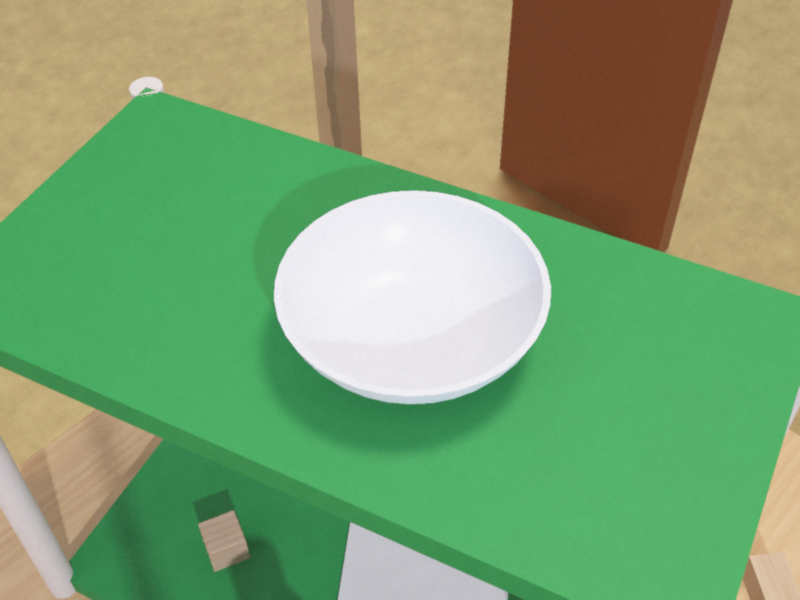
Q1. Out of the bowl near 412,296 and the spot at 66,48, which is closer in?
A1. The bowl near 412,296 is in front.

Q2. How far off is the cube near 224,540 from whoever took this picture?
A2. I'd say 67.1 cm.

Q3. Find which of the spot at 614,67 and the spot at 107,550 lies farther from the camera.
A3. The more distant is the spot at 614,67.

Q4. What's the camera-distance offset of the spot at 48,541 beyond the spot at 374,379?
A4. The spot at 48,541 sits 19.8 cm further back.

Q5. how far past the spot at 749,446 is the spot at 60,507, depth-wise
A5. The gap is 31.1 cm.

